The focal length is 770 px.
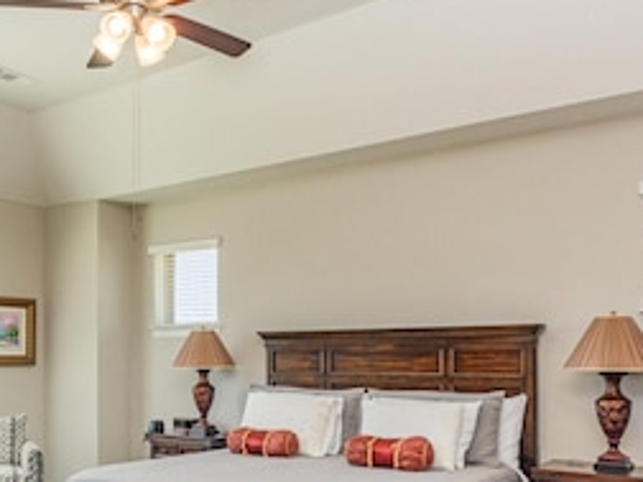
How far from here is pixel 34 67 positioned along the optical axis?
548cm

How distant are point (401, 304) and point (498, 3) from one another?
2.08 m

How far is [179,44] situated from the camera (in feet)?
16.9

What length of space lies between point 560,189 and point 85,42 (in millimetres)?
3161

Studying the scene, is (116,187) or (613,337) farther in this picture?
(116,187)

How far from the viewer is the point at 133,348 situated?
686 cm

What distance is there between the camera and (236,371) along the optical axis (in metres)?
6.28

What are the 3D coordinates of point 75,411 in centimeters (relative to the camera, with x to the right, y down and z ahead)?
(-222, 153, 659)

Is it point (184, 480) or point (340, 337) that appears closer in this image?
point (184, 480)

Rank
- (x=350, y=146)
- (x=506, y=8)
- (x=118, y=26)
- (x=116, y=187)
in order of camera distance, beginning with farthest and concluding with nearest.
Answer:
(x=116, y=187) > (x=350, y=146) > (x=506, y=8) > (x=118, y=26)

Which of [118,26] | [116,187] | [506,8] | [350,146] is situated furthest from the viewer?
[116,187]

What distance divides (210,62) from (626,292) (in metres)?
3.02

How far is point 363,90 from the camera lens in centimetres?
504

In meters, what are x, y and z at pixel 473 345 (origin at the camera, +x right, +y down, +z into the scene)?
(0.97, 0.70, 5.14)

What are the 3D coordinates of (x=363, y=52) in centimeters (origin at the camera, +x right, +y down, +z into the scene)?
(22, -110, 488)

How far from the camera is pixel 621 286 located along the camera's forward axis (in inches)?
189

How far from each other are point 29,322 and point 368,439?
3.75m

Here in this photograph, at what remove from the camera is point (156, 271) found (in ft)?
22.6

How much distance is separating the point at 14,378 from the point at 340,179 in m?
3.42

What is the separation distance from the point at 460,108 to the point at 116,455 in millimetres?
4090

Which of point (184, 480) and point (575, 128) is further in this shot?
point (575, 128)

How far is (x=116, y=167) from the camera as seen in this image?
632 centimetres

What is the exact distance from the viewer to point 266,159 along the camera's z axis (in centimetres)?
562
